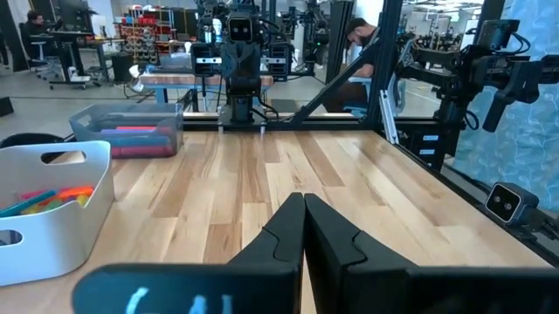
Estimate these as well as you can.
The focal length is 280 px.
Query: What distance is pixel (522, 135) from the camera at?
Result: 7.2 ft.
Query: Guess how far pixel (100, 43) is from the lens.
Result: 12.0 ft.
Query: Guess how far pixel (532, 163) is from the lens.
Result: 7.0 ft.
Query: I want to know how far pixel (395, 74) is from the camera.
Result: 2.5 ft.
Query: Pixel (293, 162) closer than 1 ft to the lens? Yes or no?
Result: No.
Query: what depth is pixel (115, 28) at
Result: 11.9 ft.
